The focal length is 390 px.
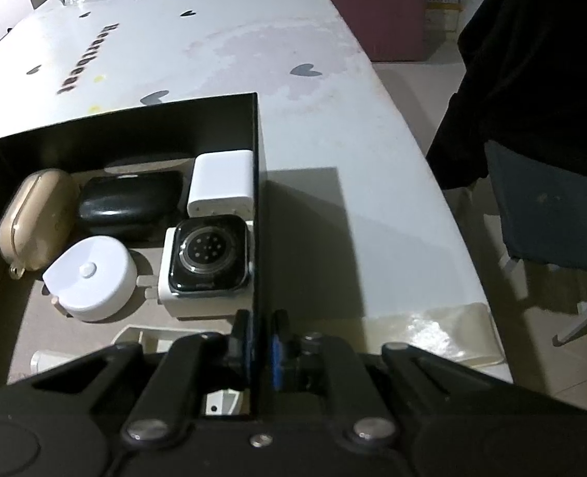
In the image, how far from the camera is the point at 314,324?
0.196 meters

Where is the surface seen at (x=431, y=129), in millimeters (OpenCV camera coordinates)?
(548, -422, 1409)

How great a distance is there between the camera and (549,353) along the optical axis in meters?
0.848

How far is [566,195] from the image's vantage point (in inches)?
26.26

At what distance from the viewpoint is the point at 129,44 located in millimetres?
439

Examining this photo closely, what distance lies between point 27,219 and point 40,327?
0.067 meters

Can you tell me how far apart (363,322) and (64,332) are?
16.9 centimetres

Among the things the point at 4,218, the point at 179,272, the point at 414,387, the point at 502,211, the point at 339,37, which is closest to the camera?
the point at 414,387

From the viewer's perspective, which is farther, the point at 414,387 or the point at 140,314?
the point at 140,314

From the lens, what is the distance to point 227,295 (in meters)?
0.170

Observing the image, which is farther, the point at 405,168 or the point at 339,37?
the point at 339,37

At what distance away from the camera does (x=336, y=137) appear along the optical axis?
0.289 meters

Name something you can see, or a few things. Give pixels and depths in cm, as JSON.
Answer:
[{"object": "black chair", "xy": [556, 133], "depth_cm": 71.4}, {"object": "tan earbud case", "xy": [36, 219], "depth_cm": 19.7}, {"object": "white charger", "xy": [223, 182], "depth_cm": 22.1}, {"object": "white block", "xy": [196, 305], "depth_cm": 17.5}, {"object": "white round puck", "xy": [93, 278], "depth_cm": 19.5}, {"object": "black case", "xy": [129, 203], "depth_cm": 21.6}]

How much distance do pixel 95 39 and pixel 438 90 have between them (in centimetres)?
150.8

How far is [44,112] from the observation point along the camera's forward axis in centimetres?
35.0

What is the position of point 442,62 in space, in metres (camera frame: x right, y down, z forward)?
(0.790, -0.900, 1.748)

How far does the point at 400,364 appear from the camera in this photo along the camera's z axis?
0.082 meters

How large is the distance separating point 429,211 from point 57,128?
25.1 cm
